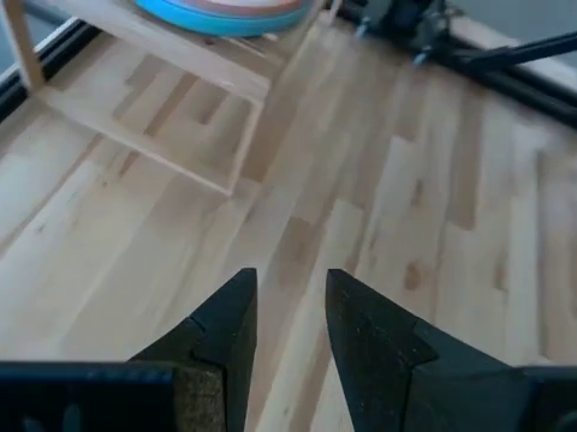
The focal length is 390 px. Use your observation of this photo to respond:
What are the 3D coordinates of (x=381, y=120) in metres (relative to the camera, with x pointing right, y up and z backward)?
(0.131, 0.135, -0.562)

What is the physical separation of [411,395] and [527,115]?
2.432ft

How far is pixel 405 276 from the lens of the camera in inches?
17.47

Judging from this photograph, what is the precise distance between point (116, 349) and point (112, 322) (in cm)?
2.4

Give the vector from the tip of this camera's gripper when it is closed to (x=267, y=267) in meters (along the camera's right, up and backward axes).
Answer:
(-0.025, -0.033, -0.291)

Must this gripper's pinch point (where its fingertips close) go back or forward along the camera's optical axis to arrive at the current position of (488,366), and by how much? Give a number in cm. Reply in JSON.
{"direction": "back", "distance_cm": 4.9}

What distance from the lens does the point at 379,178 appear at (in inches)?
19.89

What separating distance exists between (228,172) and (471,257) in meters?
0.309

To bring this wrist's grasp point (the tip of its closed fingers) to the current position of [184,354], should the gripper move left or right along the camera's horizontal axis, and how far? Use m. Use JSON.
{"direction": "left", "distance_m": 0.018}

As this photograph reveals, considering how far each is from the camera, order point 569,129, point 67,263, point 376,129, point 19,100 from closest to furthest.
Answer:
point 67,263, point 19,100, point 376,129, point 569,129

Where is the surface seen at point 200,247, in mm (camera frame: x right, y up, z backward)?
(-90, -32, -389)

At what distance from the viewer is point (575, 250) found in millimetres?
542

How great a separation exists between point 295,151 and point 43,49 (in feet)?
1.040

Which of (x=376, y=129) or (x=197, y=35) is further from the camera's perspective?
(x=376, y=129)

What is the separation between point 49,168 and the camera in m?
0.381

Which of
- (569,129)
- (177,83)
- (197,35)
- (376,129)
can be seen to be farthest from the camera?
(569,129)

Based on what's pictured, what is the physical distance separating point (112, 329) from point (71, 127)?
230mm

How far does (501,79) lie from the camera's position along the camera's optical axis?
0.671 metres

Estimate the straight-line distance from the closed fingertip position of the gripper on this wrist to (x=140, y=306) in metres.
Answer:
0.279

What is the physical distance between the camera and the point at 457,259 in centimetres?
47.7

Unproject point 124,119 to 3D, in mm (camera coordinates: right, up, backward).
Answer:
(-190, 112, -437)

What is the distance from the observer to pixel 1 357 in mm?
293

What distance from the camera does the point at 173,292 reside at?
359mm

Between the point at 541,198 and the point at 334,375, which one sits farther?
the point at 541,198

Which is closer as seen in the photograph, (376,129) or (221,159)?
(221,159)

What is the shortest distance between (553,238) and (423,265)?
0.716ft

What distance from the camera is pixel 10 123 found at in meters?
0.391
